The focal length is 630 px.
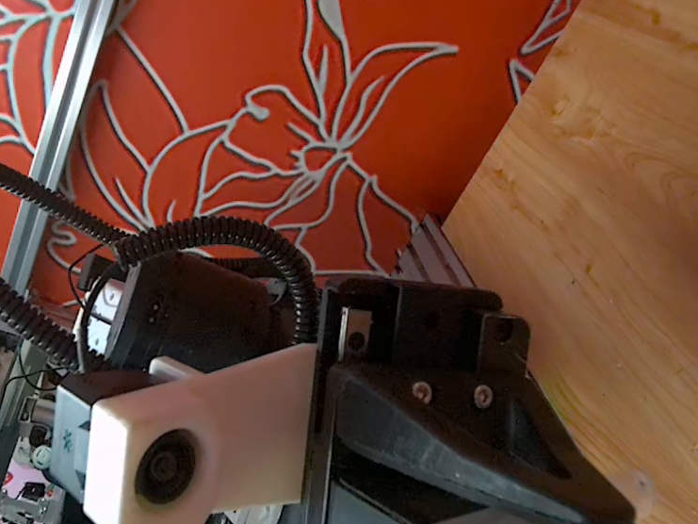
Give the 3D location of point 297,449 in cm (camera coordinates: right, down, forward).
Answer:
(-1.7, 5.4, 19.5)

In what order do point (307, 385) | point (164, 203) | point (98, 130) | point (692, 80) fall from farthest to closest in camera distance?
point (164, 203) > point (98, 130) > point (692, 80) > point (307, 385)

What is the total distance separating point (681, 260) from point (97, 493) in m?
0.401

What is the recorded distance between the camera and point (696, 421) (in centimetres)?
39.4

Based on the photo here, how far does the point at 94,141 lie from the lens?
0.659 metres

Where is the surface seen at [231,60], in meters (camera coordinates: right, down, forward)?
(-0.125, -0.194, 0.643)

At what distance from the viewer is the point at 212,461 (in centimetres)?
16.9

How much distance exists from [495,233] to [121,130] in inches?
15.72

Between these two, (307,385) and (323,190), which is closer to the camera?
(307,385)

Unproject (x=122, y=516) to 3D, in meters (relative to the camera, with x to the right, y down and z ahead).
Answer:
(-0.056, 0.058, 0.151)

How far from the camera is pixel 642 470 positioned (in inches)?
16.24

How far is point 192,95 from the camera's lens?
2.144ft

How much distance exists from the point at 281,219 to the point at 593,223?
353 mm

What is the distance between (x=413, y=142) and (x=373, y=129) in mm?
48

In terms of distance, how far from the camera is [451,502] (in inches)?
6.84

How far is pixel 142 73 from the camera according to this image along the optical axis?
2.076 ft

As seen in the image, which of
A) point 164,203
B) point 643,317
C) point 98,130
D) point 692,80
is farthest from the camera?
point 164,203

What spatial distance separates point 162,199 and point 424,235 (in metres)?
0.306

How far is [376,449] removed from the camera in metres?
0.175

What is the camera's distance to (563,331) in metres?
0.509

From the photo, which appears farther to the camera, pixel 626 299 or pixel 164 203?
pixel 164 203

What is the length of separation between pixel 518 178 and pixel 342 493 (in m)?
0.489

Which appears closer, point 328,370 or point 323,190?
point 328,370
